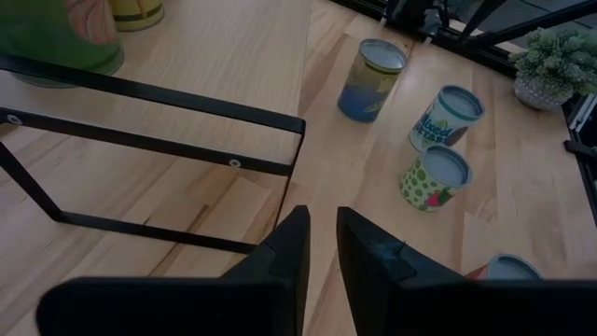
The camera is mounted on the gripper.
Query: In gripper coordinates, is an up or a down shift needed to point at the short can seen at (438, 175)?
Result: Down.
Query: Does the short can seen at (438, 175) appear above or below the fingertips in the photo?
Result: Above.
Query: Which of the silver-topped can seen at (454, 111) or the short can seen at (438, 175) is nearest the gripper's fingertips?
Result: The short can.
